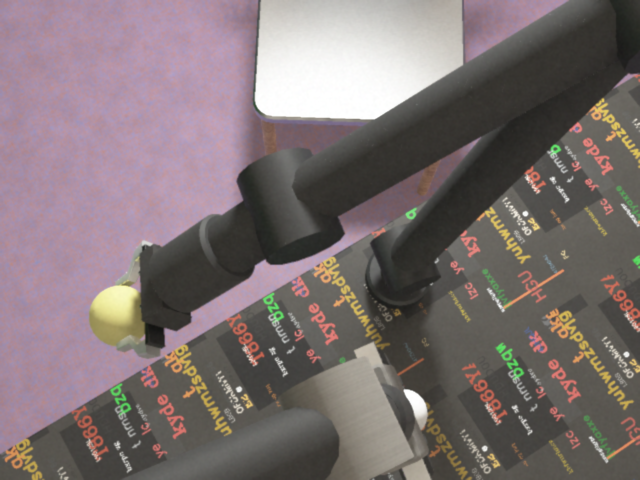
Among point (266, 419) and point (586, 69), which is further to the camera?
point (586, 69)

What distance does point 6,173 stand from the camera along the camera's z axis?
6.938 feet

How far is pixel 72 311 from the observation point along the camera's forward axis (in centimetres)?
201.8

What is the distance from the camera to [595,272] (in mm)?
1112

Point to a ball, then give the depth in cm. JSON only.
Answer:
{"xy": [116, 315], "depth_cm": 74.1}

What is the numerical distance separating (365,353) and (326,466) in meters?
0.22

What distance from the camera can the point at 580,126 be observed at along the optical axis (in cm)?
117.1

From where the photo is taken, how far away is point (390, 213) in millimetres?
2102

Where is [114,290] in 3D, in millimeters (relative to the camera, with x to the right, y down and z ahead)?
(-189, 46, 755)

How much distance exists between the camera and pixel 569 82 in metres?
0.54

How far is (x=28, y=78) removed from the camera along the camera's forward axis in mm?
2190

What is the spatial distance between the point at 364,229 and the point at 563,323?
102.9cm

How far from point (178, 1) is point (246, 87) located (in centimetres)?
32.3

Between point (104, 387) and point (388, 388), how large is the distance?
5.095 ft

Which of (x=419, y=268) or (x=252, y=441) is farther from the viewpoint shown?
(x=419, y=268)

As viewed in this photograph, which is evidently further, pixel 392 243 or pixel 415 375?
pixel 415 375

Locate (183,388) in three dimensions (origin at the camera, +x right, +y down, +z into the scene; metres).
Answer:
(-0.176, 0.191, 1.060)

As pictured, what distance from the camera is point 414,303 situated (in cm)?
107.6
